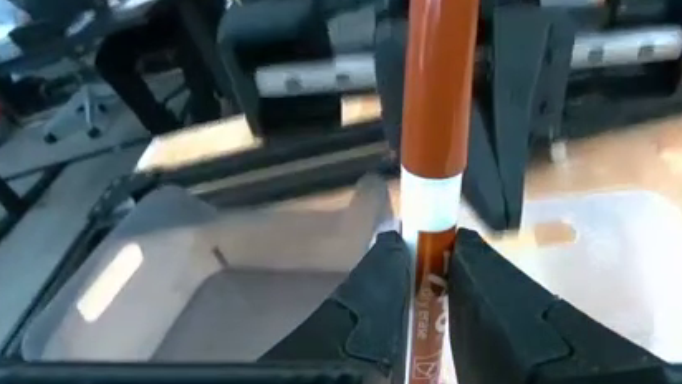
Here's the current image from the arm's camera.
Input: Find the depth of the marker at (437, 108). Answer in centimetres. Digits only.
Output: 8.7
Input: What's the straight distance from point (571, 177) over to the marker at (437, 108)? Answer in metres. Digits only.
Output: 0.310
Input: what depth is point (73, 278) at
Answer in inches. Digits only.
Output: 13.7
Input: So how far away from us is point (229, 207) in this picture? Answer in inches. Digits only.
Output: 18.6
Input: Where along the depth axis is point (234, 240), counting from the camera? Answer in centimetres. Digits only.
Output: 40.5
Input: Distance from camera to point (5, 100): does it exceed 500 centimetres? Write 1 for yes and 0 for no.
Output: 0
